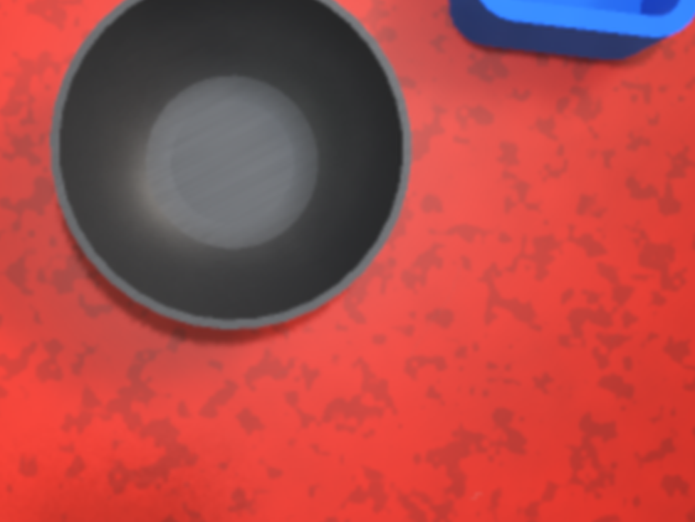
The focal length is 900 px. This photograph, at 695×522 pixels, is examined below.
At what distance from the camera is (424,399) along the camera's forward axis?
14.11 inches

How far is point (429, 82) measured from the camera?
35.9 centimetres

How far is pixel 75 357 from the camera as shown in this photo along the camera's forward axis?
0.340 metres

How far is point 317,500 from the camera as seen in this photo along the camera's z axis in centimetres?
35.2

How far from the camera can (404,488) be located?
0.357m

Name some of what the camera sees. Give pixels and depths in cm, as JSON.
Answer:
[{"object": "bowl", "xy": [231, 147], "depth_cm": 34.5}]

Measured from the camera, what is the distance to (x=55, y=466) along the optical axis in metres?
0.339

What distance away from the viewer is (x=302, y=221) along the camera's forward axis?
0.346m

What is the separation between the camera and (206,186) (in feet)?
1.126
